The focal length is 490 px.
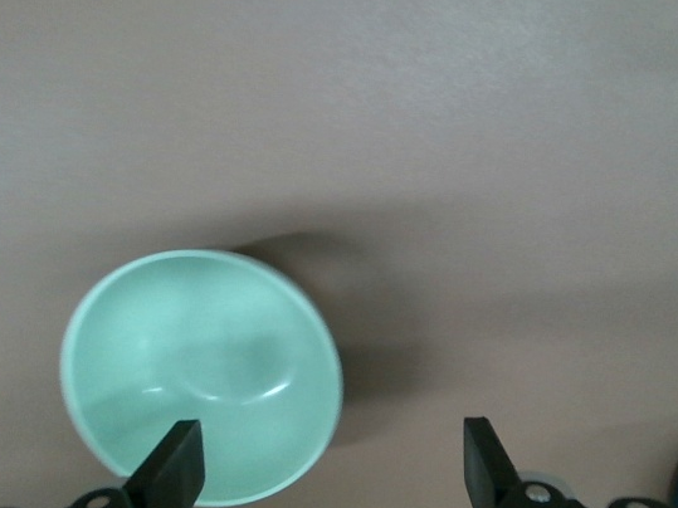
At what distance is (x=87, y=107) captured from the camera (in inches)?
10.21

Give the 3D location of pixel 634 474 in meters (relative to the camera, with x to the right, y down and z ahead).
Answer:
(0.182, 0.136, 0.287)

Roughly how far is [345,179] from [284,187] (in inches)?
1.28

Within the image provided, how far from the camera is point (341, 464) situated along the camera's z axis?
30.0cm

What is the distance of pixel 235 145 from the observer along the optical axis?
258 millimetres

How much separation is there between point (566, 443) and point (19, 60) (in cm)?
37.0

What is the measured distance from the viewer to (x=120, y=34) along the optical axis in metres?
0.25

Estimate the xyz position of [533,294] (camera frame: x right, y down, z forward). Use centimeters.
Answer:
(10.8, 2.3, 26.5)

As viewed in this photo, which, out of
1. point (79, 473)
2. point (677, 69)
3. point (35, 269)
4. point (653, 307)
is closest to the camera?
point (677, 69)

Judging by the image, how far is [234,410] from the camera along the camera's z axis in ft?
0.94

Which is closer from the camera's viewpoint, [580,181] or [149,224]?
[580,181]

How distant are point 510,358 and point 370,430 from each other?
9.4 centimetres

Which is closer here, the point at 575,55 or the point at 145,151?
the point at 575,55

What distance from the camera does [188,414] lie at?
289mm

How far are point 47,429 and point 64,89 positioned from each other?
0.20 m

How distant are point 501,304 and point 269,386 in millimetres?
140

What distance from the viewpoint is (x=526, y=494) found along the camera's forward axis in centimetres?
10.4

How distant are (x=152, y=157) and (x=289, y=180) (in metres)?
0.07

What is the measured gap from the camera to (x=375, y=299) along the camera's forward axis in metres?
0.27

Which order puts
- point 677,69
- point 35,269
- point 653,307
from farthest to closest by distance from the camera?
point 35,269 > point 653,307 > point 677,69

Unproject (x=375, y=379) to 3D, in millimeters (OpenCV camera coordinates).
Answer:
(22, 73, 285)

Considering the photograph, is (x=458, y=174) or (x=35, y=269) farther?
(x=35, y=269)

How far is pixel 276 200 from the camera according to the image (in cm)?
26.3
